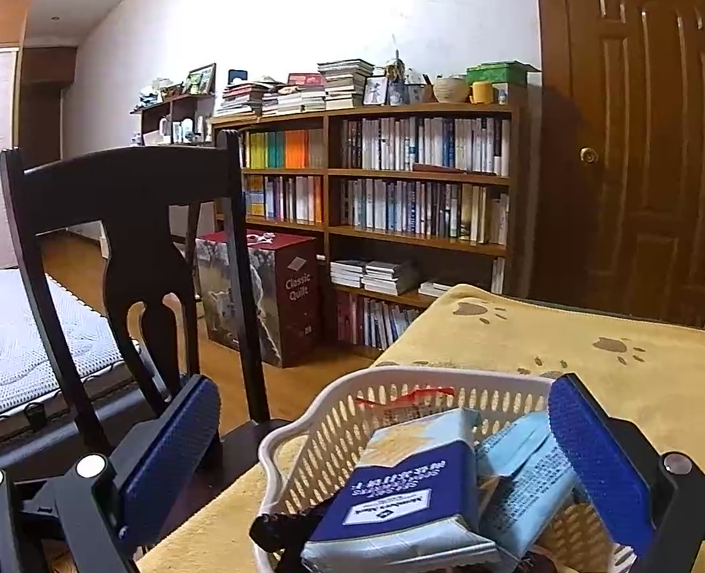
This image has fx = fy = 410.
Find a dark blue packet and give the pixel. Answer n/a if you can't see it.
(408, 500)
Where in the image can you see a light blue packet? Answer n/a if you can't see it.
(524, 485)
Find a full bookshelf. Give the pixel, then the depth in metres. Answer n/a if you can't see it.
(398, 187), 1.7 meters
